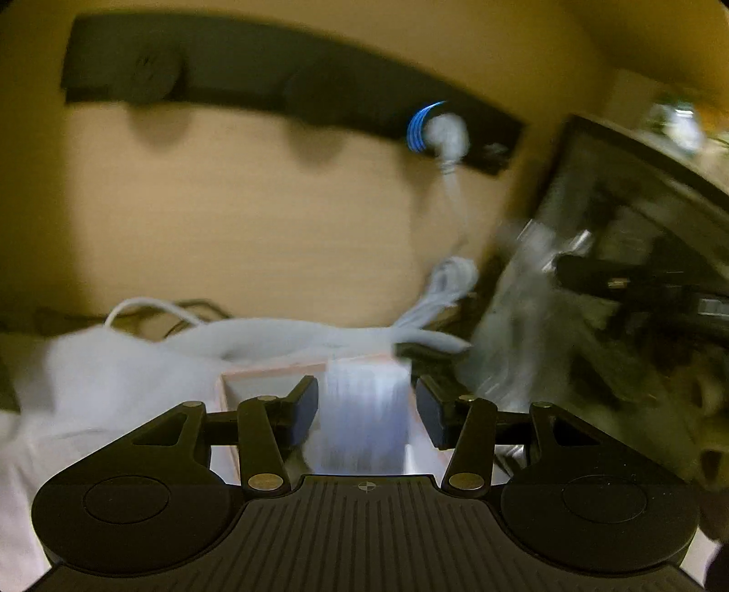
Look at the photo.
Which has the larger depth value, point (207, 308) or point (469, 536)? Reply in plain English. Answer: Measured from the camera, the farther of point (207, 308) and point (469, 536) is point (207, 308).
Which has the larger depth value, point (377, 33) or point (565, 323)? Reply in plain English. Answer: Measured from the camera, the farther of point (377, 33) and point (565, 323) is point (565, 323).
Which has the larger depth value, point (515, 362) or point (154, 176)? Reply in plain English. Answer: Measured from the camera, the farther of point (515, 362) and point (154, 176) is point (515, 362).
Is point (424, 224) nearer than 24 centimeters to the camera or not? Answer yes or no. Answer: no
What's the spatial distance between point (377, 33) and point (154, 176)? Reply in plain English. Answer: The estimated distance from point (154, 176) to point (377, 33) is 23.9 centimeters.
